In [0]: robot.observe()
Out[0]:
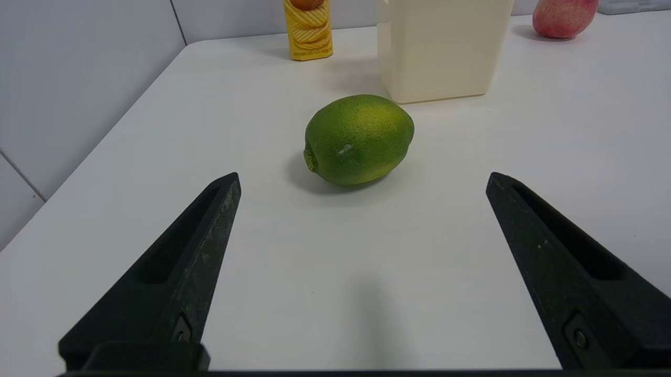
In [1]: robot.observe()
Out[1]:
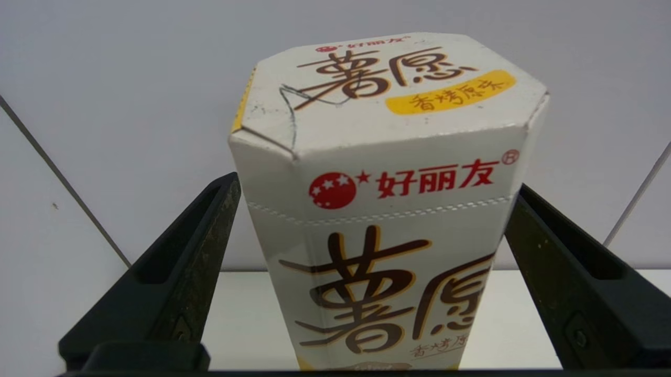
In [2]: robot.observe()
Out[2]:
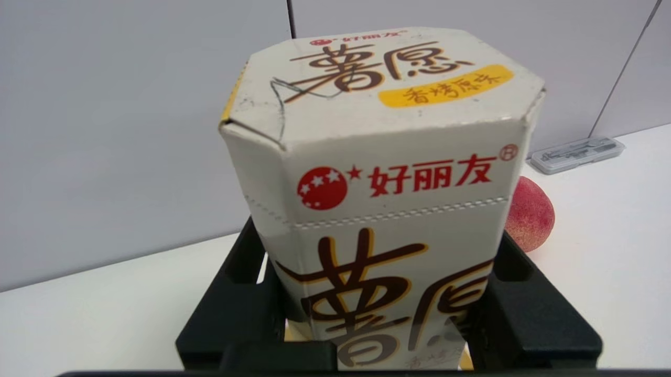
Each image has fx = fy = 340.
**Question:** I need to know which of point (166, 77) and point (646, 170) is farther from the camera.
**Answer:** point (646, 170)

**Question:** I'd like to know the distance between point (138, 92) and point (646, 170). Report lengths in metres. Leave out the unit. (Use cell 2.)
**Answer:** 0.603

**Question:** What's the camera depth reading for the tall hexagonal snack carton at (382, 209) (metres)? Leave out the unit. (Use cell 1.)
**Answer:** 0.062

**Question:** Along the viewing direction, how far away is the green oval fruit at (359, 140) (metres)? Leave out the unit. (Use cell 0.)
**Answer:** 0.246

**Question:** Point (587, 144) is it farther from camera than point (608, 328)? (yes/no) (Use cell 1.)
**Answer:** yes

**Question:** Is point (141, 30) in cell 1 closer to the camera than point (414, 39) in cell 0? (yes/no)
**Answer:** yes

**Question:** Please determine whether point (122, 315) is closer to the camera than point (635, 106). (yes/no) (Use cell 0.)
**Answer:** yes

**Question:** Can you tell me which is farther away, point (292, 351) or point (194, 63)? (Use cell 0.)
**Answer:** point (194, 63)

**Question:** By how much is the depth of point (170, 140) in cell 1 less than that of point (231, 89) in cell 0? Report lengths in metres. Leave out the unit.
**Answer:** 0.211

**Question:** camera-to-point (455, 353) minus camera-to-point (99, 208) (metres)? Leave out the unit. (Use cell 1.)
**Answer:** -0.177

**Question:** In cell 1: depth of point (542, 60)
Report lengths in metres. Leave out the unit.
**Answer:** 0.171

